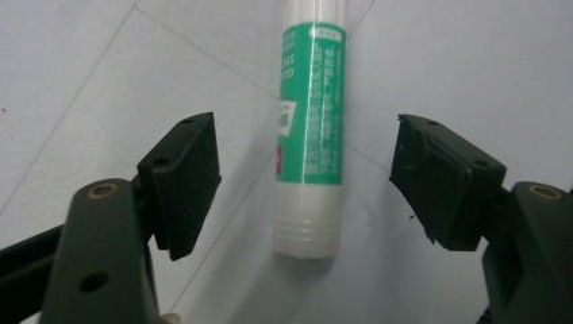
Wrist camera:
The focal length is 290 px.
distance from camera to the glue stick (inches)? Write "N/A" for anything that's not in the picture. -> Estimated at 4.1 inches.
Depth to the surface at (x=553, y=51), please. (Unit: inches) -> Depth: 4.7 inches.
